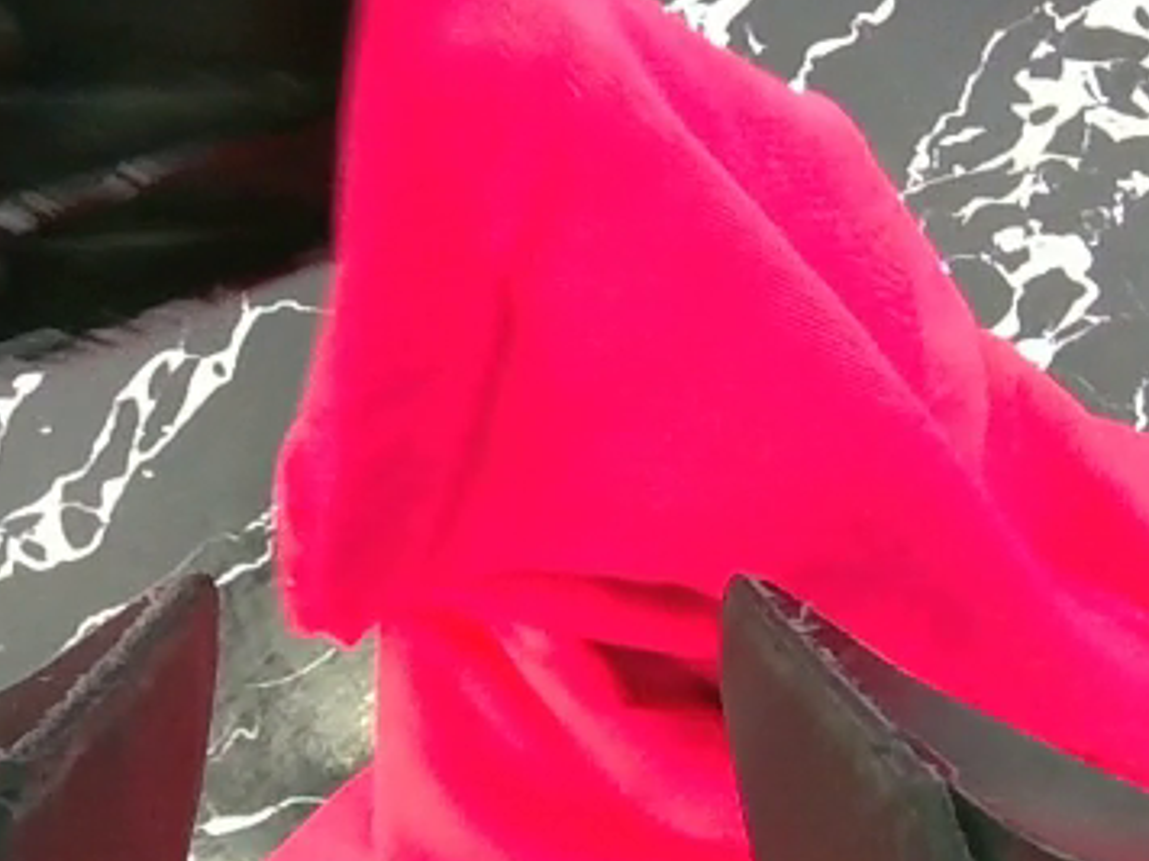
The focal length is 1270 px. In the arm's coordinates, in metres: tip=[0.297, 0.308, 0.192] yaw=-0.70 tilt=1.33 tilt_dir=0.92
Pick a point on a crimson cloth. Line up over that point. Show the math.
Crimson cloth: at (653, 349)
Going straight down, the gripper lands at: (628, 836)
Offset right in the image: about 0.025 m
Offset up in the image: about 0.025 m
Image right, in the arm's axes = (cos(yaw), sin(yaw)) = (cos(-0.70), sin(-0.70)) = (0.765, -0.644)
Image up, in the arm's axes = (-sin(yaw), cos(yaw)) = (0.644, 0.765)
Move = offset right * image right + offset up * image up = 0.025 * (0.765, -0.644) + 0.025 * (0.644, 0.765) = (0.035, 0.003) m
Goal = tip + move = (0.297, 0.308) + (0.035, 0.003) = (0.332, 0.311) m
Distance to move = sqrt(0.035^2 + 0.003^2) = 0.035 m
Lined up before moving (within 0.02 m)? 0.035 >= 0.02, so no
